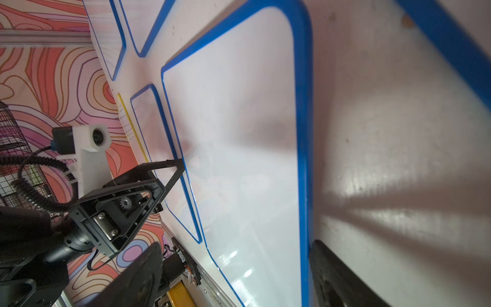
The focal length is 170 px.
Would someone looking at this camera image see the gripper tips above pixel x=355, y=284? Yes.
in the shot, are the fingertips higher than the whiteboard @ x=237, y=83 No.
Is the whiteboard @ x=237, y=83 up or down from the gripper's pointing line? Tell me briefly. Shift up.
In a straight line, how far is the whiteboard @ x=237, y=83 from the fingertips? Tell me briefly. About 4.1 inches.
